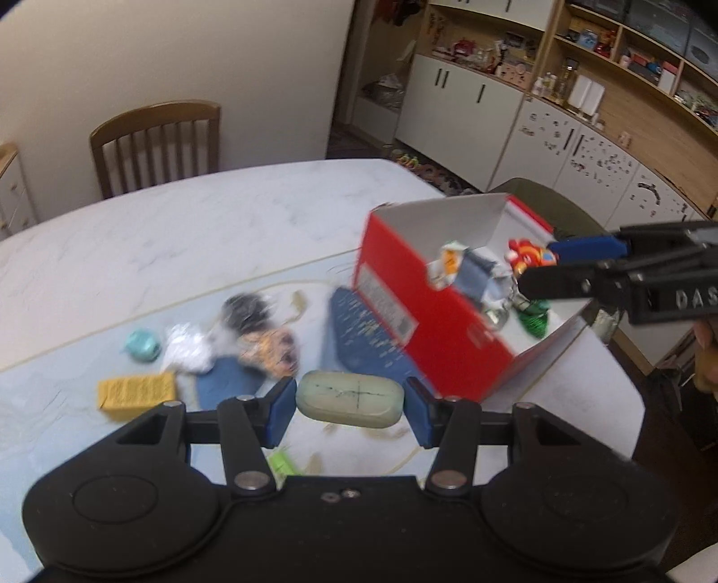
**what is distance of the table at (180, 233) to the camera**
426 mm

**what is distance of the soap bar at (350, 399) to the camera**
150 mm

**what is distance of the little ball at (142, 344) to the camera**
278 mm

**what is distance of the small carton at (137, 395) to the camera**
234 mm

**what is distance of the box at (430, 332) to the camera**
313 mm

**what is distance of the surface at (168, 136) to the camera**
892 mm

